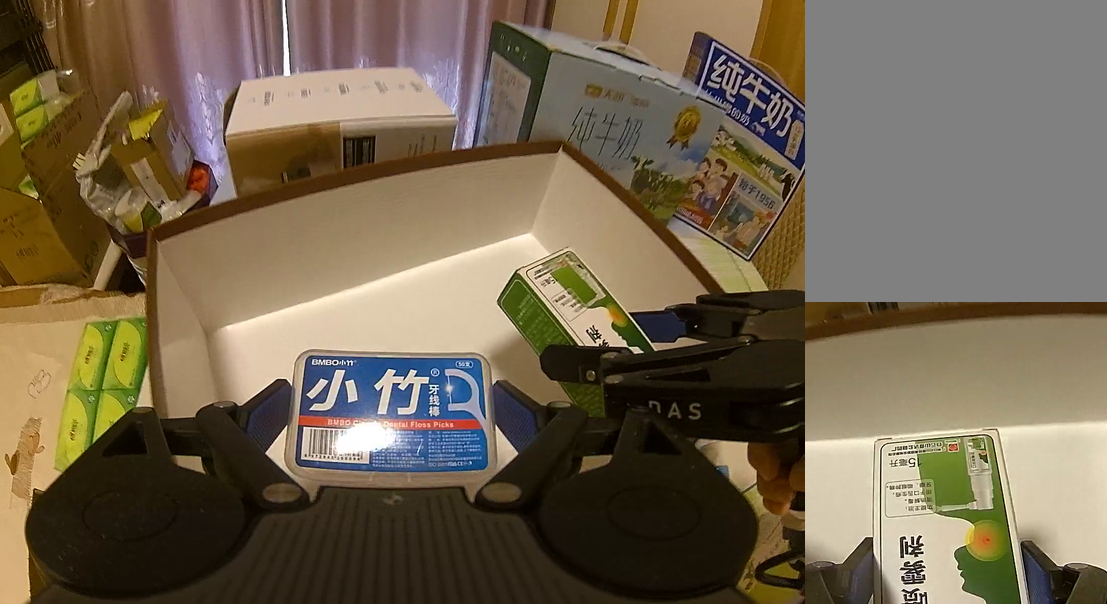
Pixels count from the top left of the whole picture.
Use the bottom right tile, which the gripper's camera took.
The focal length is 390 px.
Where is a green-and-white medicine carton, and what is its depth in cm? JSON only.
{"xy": [950, 543], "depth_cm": 13.0}
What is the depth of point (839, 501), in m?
0.30
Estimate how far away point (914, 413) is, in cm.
31.5
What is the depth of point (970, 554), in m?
0.13
